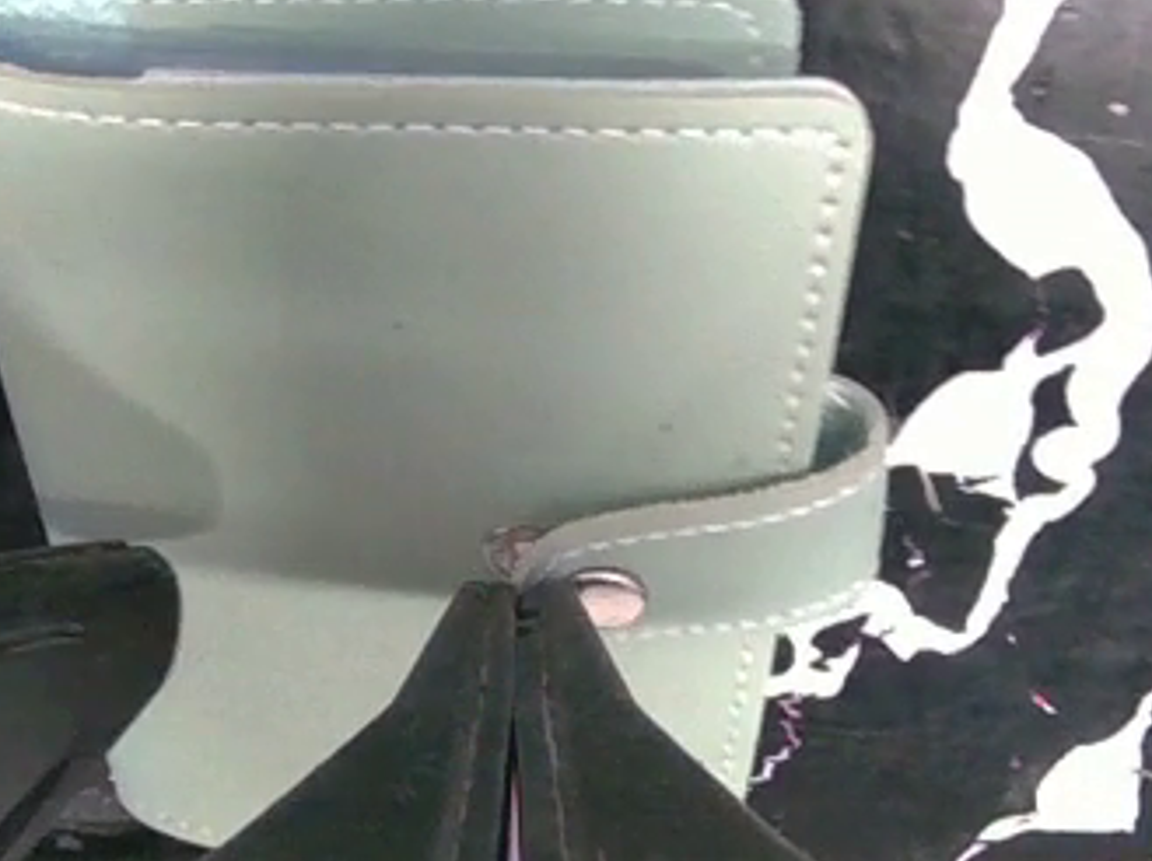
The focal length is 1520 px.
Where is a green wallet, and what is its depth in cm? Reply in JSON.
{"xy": [414, 215], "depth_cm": 12.7}
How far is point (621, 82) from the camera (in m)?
0.12
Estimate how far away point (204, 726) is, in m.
0.17
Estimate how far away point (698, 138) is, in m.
0.12
